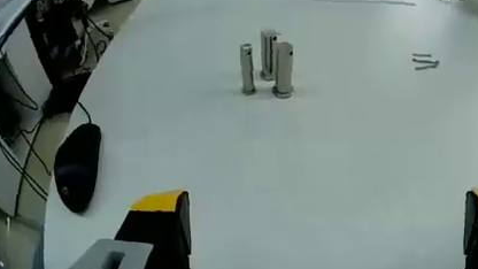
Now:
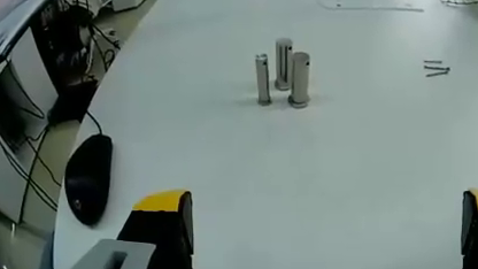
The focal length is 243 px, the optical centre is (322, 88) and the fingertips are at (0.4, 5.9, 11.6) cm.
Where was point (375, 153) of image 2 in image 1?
[362, 146]
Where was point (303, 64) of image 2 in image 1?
[287, 54]
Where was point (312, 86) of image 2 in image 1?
[297, 78]
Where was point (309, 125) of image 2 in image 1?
[296, 117]
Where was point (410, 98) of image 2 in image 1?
[399, 91]
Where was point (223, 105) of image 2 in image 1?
[209, 95]
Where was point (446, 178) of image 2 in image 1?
[439, 176]
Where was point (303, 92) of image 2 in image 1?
[287, 82]
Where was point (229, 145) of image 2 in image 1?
[214, 136]
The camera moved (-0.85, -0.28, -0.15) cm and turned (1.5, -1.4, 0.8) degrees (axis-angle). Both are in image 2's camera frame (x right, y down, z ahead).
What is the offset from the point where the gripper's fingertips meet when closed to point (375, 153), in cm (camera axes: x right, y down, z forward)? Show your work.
In image 1: (362, 146)
Lens distortion: small
Without the rotation = (362, 146) rotated by (-1.5, 1.4, -0.8) degrees = (369, 152)
Parallax in x = 369 - 375 = -6 px, too small to triangulate
Depth by eye ~ 24.6 cm
Right of the camera ~ 5.6 cm
Down from the camera ~ 6.8 cm
Offset = (right, down, depth) - fingertips = (5.6, 6.8, 24.6) - (0.4, 5.9, 11.6) = (5.2, 0.9, 13.0) cm
Would the fingertips close on that exact spot? no
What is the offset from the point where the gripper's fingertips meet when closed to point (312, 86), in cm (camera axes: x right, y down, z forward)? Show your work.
In image 1: (297, 78)
Lens distortion: small
Without the rotation = (297, 78) rotated by (-1.5, 1.4, -0.8) degrees = (303, 85)
Parallax in x = 303 - 312 = -9 px, too small to triangulate
Depth by eye ~ 32.0 cm
Right of the camera = (x - centre x) * depth / focal length = (312 - 322) * 32.0 / 243 = -1.3 cm
Down from the camera = (y - centre y) * depth / focal length = (86 - 88) * 32.0 / 243 = -0.3 cm
Offset = (right, down, depth) - fingertips = (-1.3, -0.3, 32.0) - (0.4, 5.9, 11.6) = (-1.7, -6.2, 20.4) cm
Would the fingertips close on that exact spot? no
